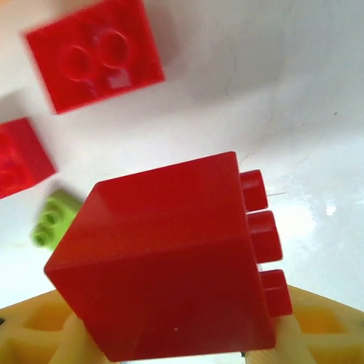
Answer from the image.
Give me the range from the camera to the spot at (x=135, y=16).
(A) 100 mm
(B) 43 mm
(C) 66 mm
A

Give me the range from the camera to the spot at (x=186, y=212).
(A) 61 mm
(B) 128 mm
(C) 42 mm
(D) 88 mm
A

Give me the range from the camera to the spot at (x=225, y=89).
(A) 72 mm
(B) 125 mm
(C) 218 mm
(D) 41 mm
B

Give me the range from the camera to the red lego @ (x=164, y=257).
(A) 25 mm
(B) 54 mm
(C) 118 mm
B

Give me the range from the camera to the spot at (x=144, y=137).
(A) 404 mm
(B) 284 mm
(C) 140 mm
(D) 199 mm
C

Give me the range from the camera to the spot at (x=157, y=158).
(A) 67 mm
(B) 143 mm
B

